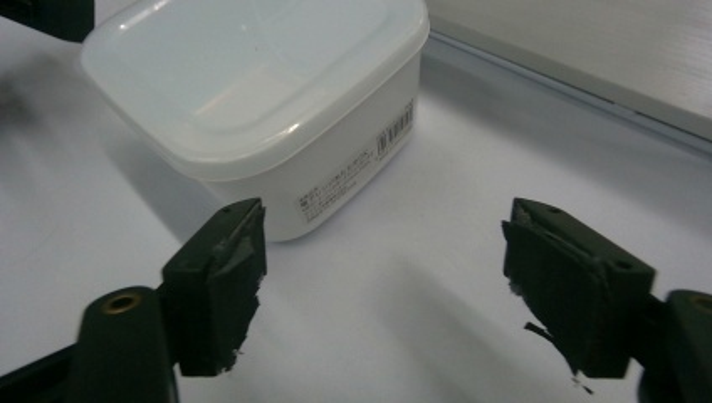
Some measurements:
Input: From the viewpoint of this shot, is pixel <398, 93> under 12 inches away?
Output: Yes
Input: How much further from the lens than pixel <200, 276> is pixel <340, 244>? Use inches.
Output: 3.7
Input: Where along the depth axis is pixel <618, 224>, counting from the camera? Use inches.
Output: 5.8
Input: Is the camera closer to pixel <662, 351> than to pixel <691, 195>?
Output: Yes
